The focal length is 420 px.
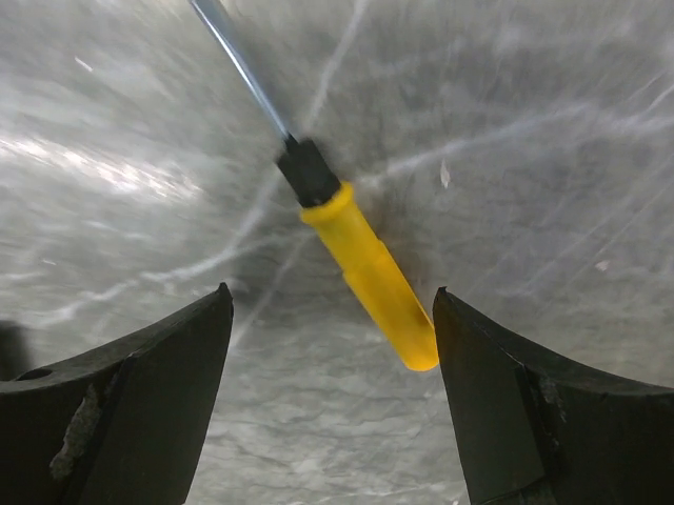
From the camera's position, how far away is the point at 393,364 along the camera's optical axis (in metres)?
0.176

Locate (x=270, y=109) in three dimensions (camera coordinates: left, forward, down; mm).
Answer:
(23, 127, -43)

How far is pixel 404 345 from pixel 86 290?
119mm

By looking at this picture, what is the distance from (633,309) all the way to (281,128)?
0.160 m

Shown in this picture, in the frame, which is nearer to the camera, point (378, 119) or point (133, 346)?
point (133, 346)

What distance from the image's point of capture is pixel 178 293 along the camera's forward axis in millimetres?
154

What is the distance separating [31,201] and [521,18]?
0.165 m

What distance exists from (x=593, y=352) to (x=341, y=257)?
12.7cm

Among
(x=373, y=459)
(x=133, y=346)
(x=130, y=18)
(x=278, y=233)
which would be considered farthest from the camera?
(x=373, y=459)

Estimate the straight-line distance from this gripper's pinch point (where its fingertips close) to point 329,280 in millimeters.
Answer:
10

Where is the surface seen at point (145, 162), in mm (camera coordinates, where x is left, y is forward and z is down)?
(64, 132, -28)

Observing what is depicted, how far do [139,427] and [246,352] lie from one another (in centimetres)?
8.3

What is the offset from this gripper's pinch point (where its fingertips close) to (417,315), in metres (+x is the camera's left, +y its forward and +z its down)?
(-0.032, 0.000, 0.005)

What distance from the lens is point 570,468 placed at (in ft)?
0.206

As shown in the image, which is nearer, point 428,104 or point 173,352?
point 173,352

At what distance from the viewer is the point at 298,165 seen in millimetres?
128

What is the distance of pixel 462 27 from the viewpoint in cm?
12.1

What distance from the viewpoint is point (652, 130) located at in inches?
5.44

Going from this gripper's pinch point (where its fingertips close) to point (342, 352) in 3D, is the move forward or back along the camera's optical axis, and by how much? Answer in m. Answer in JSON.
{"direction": "forward", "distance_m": 0.023}

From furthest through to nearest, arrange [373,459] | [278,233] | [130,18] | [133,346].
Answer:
[373,459] > [278,233] > [130,18] > [133,346]

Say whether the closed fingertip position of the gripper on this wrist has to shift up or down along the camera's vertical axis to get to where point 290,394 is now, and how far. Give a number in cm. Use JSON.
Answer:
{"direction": "down", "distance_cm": 4.4}

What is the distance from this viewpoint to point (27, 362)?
0.164 meters

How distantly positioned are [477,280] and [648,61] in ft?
0.292

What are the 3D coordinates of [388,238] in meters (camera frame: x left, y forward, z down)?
(-0.016, 0.150, -0.004)

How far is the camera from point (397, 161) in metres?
0.137

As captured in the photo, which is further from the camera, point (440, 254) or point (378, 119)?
point (440, 254)

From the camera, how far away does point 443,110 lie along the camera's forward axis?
131 millimetres
